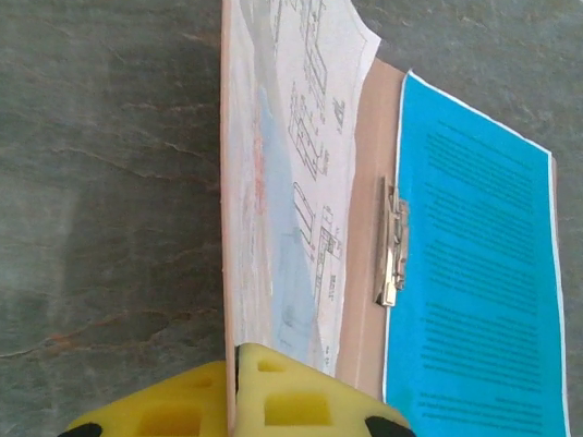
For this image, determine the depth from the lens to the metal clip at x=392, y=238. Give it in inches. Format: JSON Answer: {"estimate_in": 12.6}
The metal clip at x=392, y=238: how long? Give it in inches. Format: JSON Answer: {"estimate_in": 3.5}
